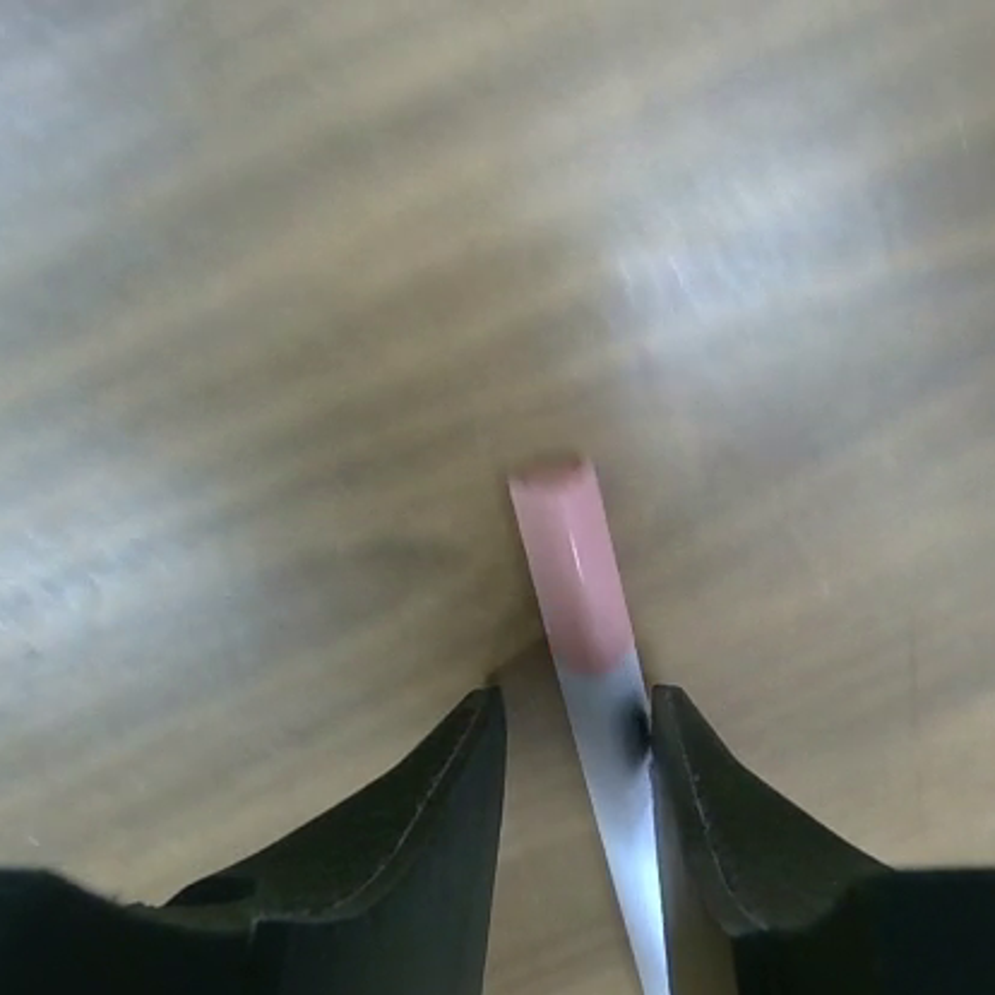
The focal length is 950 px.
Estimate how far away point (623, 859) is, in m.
0.161
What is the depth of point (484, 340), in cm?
12.8
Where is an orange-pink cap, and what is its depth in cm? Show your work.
Pixel: (561, 510)
Edge pixels: (548, 463), (600, 671)
Span in the image = sqrt((600 - 548)^2 + (671 - 463)^2) = 214 px
Actual span ≈ 3.2 cm
Distance from the camera = focal length * actual span / span in the image = 950 * 3.2 / 214 = 14.2 cm
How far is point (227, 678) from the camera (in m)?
0.142
